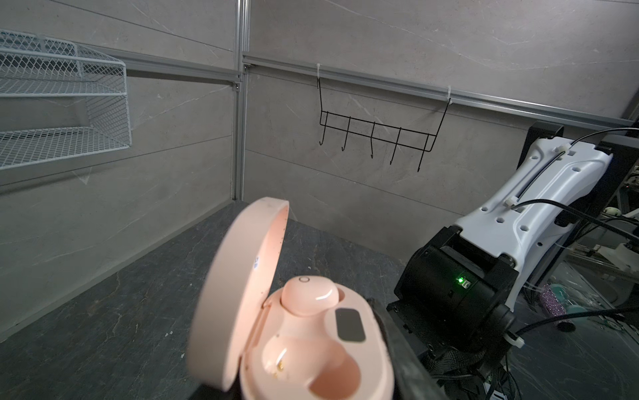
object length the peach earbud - 0.8 in
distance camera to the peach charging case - 2.6 in
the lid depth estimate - 2.4 in
